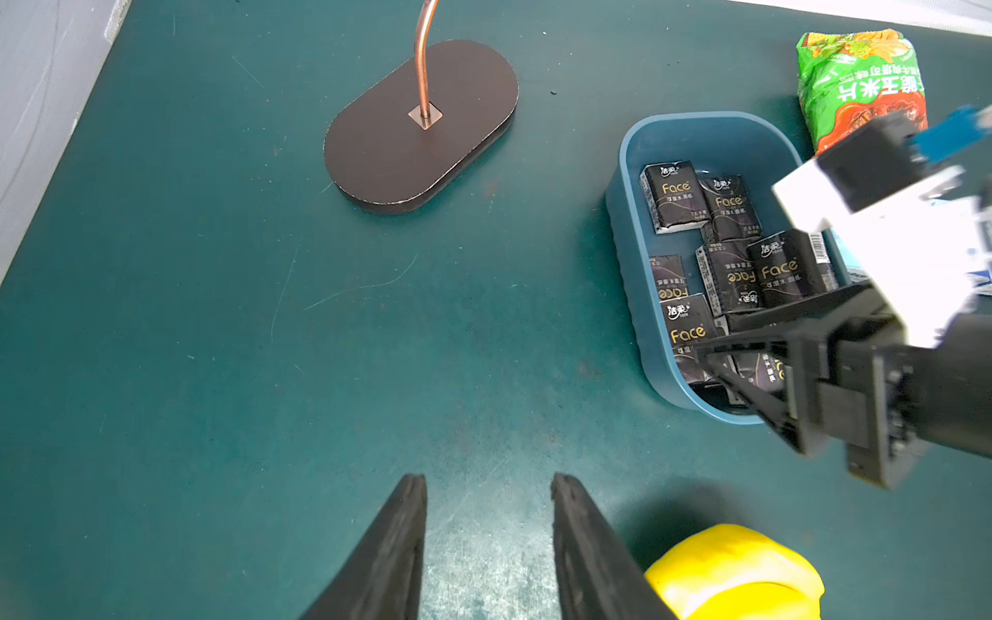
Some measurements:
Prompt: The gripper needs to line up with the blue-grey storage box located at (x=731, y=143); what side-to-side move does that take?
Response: 215 millimetres right

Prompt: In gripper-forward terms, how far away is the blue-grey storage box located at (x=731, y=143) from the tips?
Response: Around 273 millimetres

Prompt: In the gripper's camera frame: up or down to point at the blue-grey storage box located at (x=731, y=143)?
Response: Up

